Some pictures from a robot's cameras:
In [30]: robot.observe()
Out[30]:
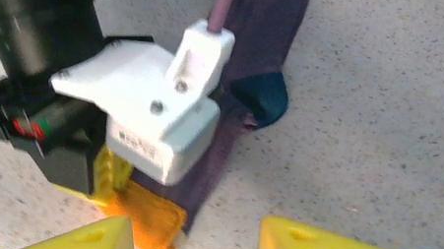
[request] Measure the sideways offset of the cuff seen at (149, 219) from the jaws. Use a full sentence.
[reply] With respect to the gripper tips, the lateral displacement of the cuff seen at (149, 219) is 2.8 centimetres to the left.
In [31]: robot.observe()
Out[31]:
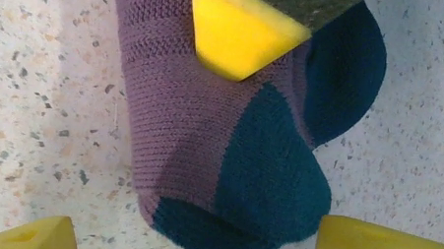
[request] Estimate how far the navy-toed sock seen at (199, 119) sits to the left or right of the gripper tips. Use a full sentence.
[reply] With respect to the gripper tips, the lateral displacement of the navy-toed sock seen at (199, 119) is 0.1 centimetres to the right.
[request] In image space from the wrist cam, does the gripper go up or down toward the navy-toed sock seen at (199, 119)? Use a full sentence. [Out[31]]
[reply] For pointing at the navy-toed sock seen at (199, 119), the required shift in the wrist image is up.
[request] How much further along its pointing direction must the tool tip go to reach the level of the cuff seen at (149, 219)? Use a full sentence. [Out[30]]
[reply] The approach depth from the fingertips to the cuff seen at (149, 219) is about 12.0 centimetres.
